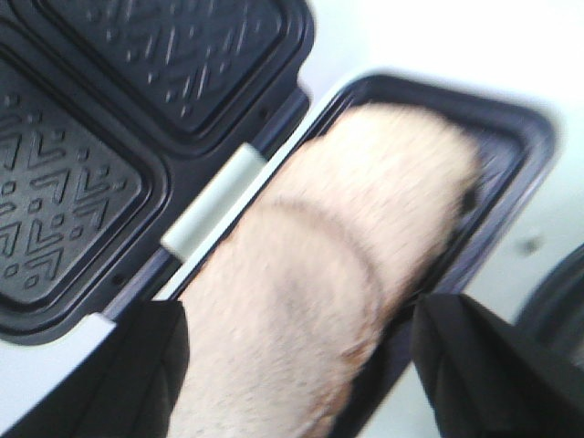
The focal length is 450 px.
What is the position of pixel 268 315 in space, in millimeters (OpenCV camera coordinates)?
(-9, 45, 191)

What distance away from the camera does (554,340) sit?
6.34 inches

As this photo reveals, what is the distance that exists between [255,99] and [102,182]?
0.10m

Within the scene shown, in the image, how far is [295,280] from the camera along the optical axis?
194 millimetres

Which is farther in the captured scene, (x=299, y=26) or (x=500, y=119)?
(x=299, y=26)

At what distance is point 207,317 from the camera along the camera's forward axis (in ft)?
0.69

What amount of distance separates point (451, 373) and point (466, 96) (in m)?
0.19

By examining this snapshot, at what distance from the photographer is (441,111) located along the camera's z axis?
239 mm

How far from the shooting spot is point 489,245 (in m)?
0.19

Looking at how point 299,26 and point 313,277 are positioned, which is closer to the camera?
point 313,277

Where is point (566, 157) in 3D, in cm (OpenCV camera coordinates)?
(12.0, -2.2, 19.6)

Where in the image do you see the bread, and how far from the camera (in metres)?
(338, 265), 0.191 metres

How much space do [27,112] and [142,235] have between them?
8.7 cm

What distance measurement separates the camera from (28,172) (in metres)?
0.22

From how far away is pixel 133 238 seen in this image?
25.9 cm

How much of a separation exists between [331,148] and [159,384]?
0.18m

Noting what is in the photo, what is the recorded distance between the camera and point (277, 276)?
19.9 centimetres
